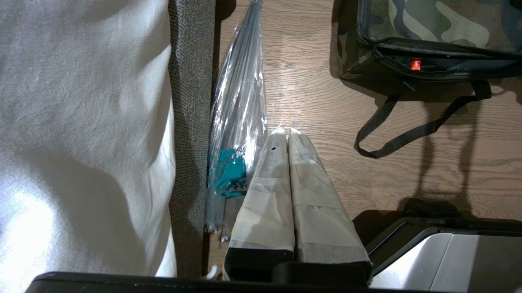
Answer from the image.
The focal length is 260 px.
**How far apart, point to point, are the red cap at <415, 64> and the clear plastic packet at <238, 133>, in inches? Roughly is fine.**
14

